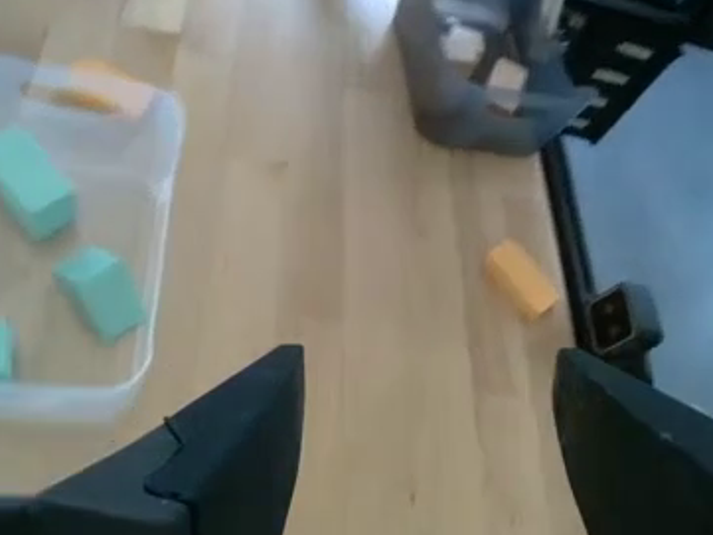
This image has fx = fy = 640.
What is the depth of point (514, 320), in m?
0.502
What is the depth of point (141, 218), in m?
0.438
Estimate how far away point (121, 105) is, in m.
0.404
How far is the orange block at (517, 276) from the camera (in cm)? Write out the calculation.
True span ≈ 6.5 cm
Edges: (493, 248), (548, 310)
Apparent span = √((548 − 493)² + (310 − 248)²) = 83 px
Depth = focal length × true span ÷ apparent span = 640 × 6.5 ÷ 83 = 50.1 cm
